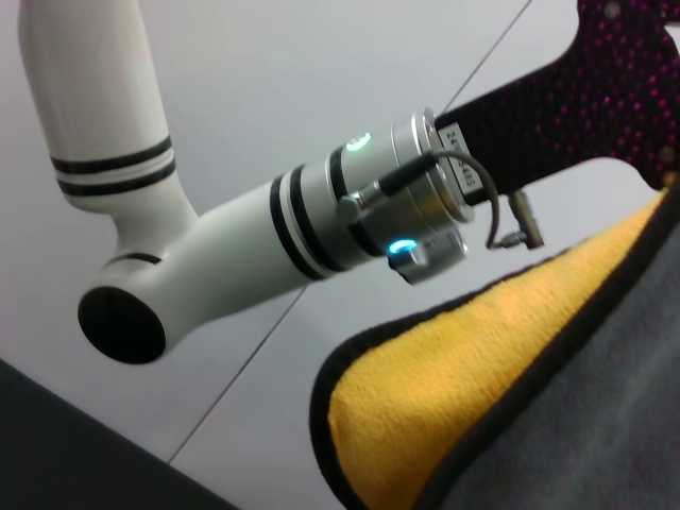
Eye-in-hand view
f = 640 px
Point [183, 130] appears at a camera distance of 23.1 inches.
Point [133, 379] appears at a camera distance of 24.1 inches.
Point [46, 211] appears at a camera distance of 22.5 inches.
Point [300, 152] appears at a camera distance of 24.1 inches.
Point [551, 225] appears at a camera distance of 26.7 inches.
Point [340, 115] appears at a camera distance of 24.2 inches.
